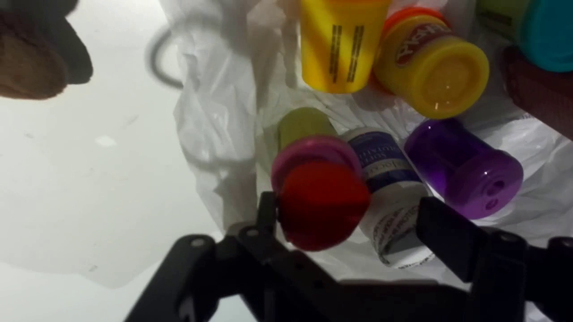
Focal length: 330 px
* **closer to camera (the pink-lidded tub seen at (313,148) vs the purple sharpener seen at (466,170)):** the pink-lidded tub
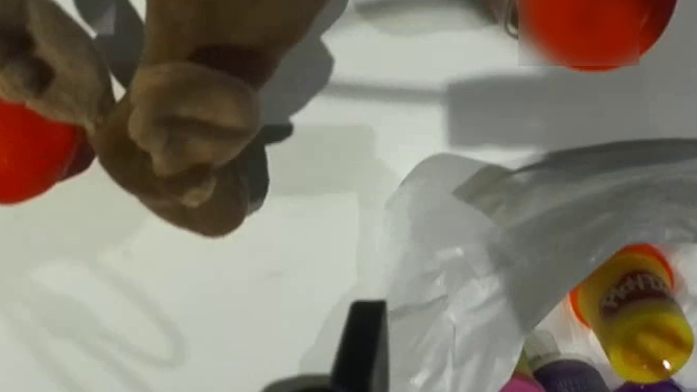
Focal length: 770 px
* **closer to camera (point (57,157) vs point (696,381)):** point (57,157)
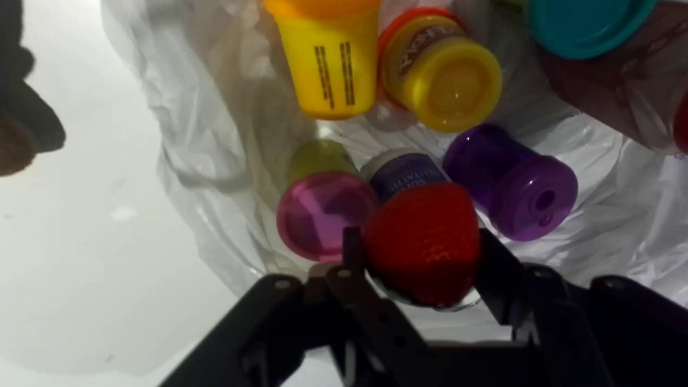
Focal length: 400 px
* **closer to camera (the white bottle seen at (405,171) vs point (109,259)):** the white bottle seen at (405,171)
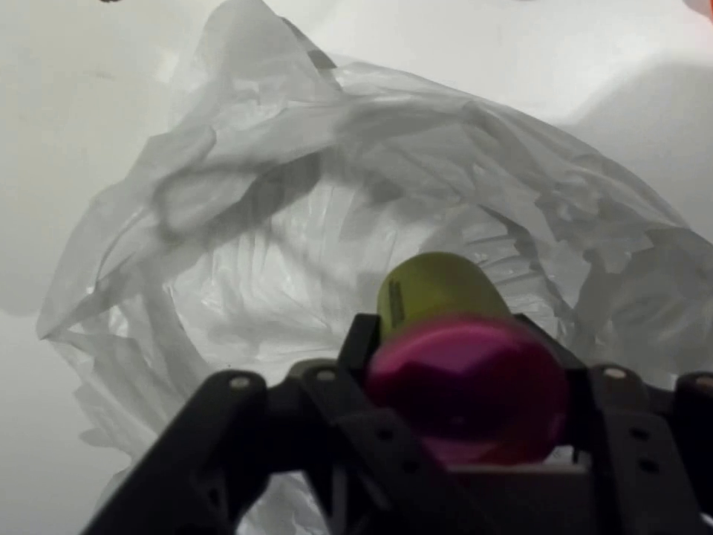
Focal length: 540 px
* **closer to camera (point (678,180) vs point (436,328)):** point (436,328)
